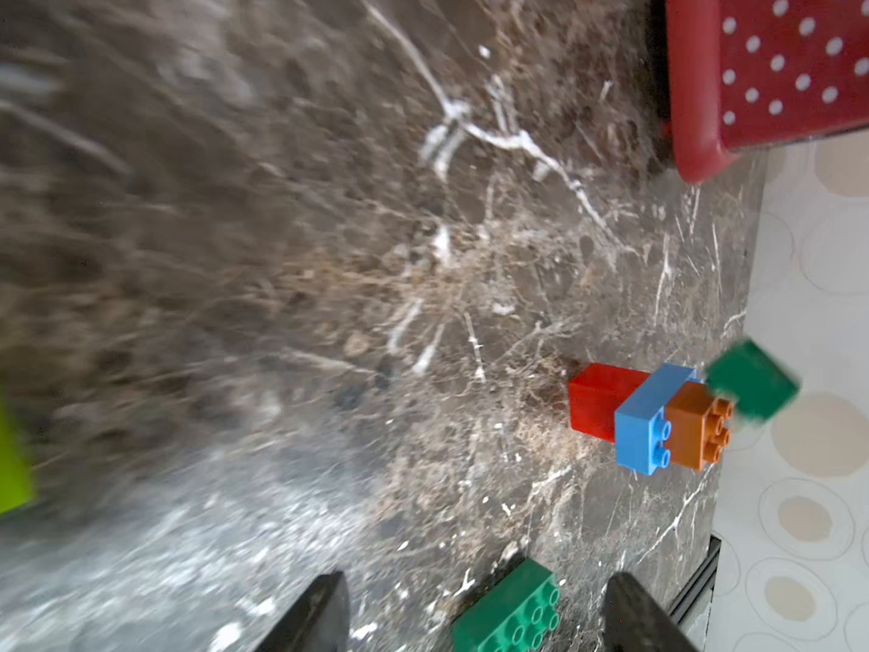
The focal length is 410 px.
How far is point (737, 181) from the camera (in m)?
0.436
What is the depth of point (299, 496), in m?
0.141
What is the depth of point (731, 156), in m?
0.278
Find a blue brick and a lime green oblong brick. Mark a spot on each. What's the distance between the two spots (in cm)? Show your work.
Blue brick: at (642, 426), depth ≈ 20.7 cm
Lime green oblong brick: at (524, 598), depth ≈ 22.1 cm
Gap across the image ≈ 10.6 cm
Depth gap = 22.1 − 20.7 = 1.4 cm
Distance = √(gap across the image² + depth gap²) = √(10.6² + 1.4²) = 10.7 cm
